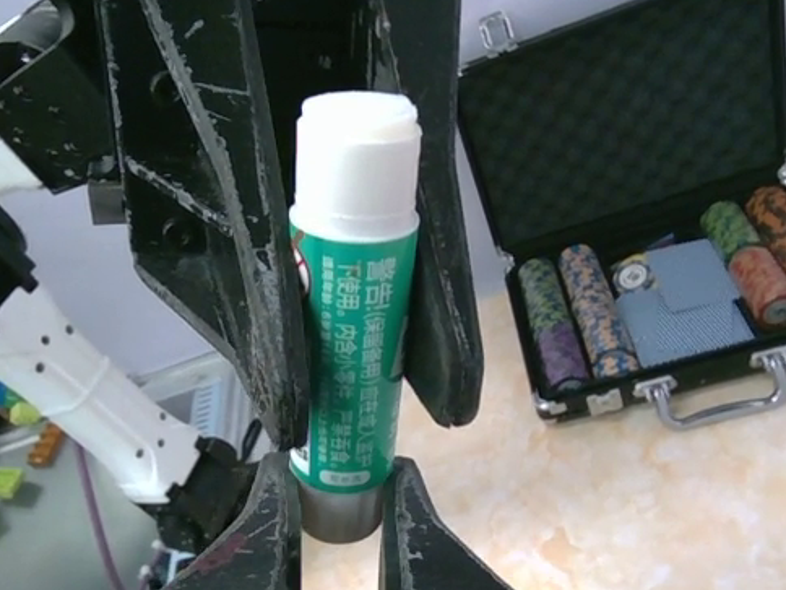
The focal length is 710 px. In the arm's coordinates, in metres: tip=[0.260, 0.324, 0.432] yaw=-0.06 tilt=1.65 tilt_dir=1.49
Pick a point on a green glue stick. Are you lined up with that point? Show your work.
Green glue stick: at (353, 213)
Where the gripper would land if lowered straight down: (352, 470)
Gap right in the image ≈ 0.023 m
Gap up in the image ≈ -0.008 m, after correcting for the viewing angle (in raw pixels, the point is above the landing spot)
Image right, in the arm's axes = (cos(yaw), sin(yaw)) = (cos(-0.06), sin(-0.06)) = (0.998, -0.060)
Image up, in the arm's axes = (-sin(yaw), cos(yaw)) = (0.060, 0.998)
Move = gap right * image right + gap up * image up = 0.023 * (0.998, -0.060) + (-0.008) * (0.060, 0.998) = (0.022, -0.009) m
Target = tip + move = (0.260, 0.324) + (0.022, -0.009) = (0.282, 0.315) m
Distance to move = sqrt(0.022^2 + (-0.009)^2) = 0.024 m
Lined up (within 0.02 m)? 0.024 >= 0.02, so no
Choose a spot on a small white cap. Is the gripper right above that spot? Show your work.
Small white cap: at (358, 125)
Where the gripper would land if lowered straight down: (352, 470)
Gap right in the image ≈ 0.027 m
Gap up in the image ≈ -0.004 m
Image right, in the arm's axes = (cos(yaw), sin(yaw)) = (cos(-0.06), sin(-0.06)) = (0.998, -0.060)
Image up, in the arm's axes = (-sin(yaw), cos(yaw)) = (0.060, 0.998)
Move = gap right * image right + gap up * image up = 0.027 * (0.998, -0.060) + (-0.004) * (0.060, 0.998) = (0.027, -0.006) m
Target = tip + move = (0.260, 0.324) + (0.027, -0.006) = (0.287, 0.318) m
Distance to move = sqrt(0.027^2 + (-0.006)^2) = 0.028 m
Lined up (within 0.02 m)? 0.028 >= 0.02, so no
